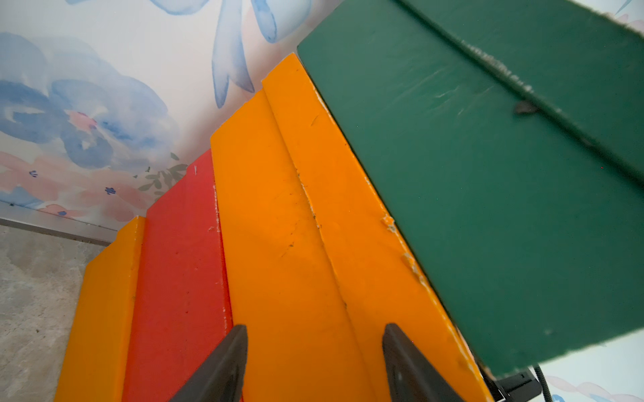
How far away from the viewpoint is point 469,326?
0.304 ft

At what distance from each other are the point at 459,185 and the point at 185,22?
10.39 inches

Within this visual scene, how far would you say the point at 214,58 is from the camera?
0.237 meters

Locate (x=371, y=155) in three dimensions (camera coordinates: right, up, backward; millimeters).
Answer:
(33, 29, -140)

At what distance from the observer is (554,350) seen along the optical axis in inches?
3.08

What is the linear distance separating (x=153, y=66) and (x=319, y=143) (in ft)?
0.648

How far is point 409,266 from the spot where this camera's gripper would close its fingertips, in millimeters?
52

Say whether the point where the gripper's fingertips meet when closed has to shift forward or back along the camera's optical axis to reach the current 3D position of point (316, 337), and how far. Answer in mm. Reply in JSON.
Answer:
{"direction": "forward", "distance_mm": 26}

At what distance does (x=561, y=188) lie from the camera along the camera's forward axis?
9.0 centimetres

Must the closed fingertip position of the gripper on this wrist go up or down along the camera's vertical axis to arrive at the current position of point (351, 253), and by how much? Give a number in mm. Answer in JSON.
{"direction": "up", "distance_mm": 25}

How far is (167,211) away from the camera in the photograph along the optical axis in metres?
0.238

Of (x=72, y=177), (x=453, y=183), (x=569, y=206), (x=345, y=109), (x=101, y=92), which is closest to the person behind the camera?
(x=569, y=206)

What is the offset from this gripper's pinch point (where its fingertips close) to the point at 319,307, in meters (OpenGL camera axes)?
(0.001, -0.003, -0.031)

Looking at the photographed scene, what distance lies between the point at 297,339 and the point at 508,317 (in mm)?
98

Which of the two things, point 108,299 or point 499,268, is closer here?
point 499,268

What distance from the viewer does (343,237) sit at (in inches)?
5.19

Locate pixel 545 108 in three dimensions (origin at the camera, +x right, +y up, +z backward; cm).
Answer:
(10.1, 4.1, -10.0)

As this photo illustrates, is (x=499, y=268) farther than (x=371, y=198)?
No

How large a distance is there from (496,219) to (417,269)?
3.9 cm

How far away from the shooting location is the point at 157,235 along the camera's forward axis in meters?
0.232

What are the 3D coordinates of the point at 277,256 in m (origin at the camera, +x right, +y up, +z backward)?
(-0.027, -0.032, -0.150)

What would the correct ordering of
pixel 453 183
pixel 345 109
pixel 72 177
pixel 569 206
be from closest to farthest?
pixel 569 206 → pixel 453 183 → pixel 345 109 → pixel 72 177

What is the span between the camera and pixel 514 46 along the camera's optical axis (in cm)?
11.4

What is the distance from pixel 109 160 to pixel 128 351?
209mm

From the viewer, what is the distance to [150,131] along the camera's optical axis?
266 millimetres

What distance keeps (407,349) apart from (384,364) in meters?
0.034

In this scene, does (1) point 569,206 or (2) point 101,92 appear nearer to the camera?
(1) point 569,206
